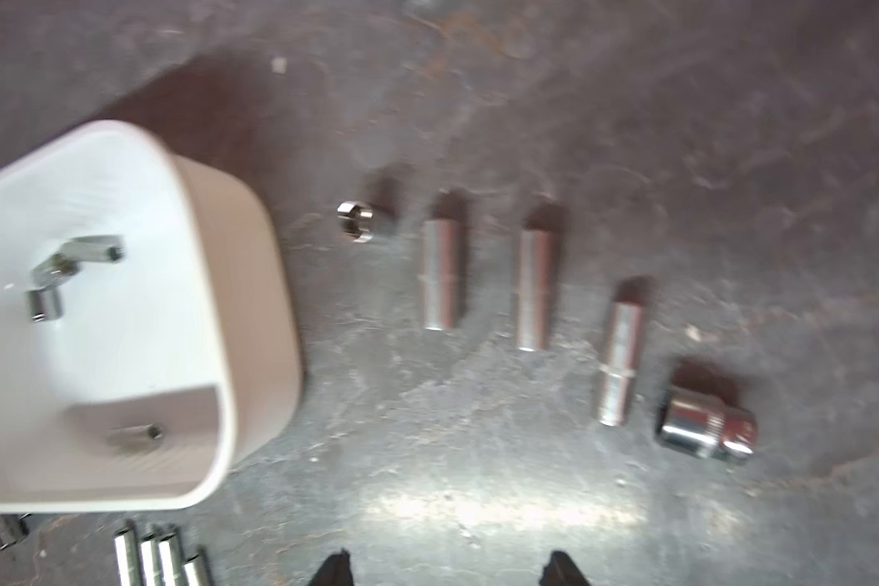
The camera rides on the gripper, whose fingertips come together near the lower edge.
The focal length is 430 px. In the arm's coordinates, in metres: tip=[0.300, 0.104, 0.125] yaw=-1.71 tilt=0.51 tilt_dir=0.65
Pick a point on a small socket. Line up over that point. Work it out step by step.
Small socket: pixel (46, 305)
Going straight down, the gripper lands at: (533, 428)
Gap right in the image ≈ -0.336 m
Gap up in the image ≈ 0.049 m
Image right, in the arm's axes = (cos(yaw), sin(yaw)) = (cos(-1.71), sin(-1.71)) = (-0.139, -0.990)
Image up, in the arm's axes = (-sin(yaw), cos(yaw)) = (0.990, -0.139)
Move = gap right * image right + gap up * image up = -0.336 * (-0.139, -0.990) + 0.049 * (0.990, -0.139) = (0.095, 0.326) m
Target = tip + move = (0.300, 0.104) + (0.095, 0.326) = (0.395, 0.430) m
Distance to move = sqrt(0.095^2 + 0.326^2) = 0.340 m
Lined up to begin with (within 0.02 m)? 0.340 >= 0.02, so no
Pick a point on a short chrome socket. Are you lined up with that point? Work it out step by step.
Short chrome socket: pixel (136, 438)
Going straight down, the gripper lands at: (533, 428)
Gap right in the image ≈ -0.261 m
Gap up in the image ≈ -0.033 m
Image right, in the arm's axes = (cos(yaw), sin(yaw)) = (cos(-1.71), sin(-1.71)) = (-0.139, -0.990)
Image up, in the arm's axes = (-sin(yaw), cos(yaw)) = (0.990, -0.139)
Move = gap right * image right + gap up * image up = -0.261 * (-0.139, -0.990) + (-0.033) * (0.990, -0.139) = (0.004, 0.263) m
Target = tip + move = (0.300, 0.104) + (0.004, 0.263) = (0.304, 0.367) m
Distance to move = sqrt(0.004^2 + 0.263^2) = 0.263 m
Lined up (within 0.02 m)? 0.263 >= 0.02, so no
